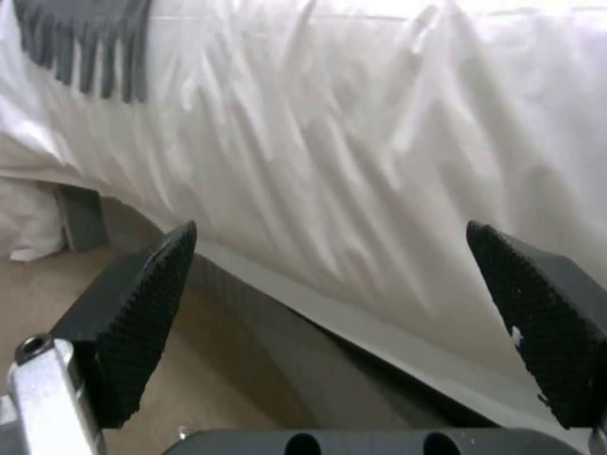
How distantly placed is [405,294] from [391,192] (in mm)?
82

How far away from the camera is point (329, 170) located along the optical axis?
0.34 meters

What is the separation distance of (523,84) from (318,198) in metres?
0.20

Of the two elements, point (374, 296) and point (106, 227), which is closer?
point (374, 296)

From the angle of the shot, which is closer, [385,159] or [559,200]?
[559,200]

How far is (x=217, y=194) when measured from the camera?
0.41 meters

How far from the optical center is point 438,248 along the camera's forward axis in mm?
293

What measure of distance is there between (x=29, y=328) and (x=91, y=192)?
11.79 inches

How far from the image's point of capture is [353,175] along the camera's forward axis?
0.33 meters

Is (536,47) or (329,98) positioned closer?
(536,47)

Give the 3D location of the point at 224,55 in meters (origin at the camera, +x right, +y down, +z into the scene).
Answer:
(-0.099, -0.161, 0.382)

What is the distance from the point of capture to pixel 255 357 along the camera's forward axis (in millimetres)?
683

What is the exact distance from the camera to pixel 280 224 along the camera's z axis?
382 millimetres

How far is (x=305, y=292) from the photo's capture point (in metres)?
0.41

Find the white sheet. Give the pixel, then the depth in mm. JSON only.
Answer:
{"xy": [355, 157], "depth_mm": 325}

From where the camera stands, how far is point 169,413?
1.899ft

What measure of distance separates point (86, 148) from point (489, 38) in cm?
67.6

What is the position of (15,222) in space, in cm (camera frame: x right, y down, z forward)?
(-74.6, -1.0, 79.4)
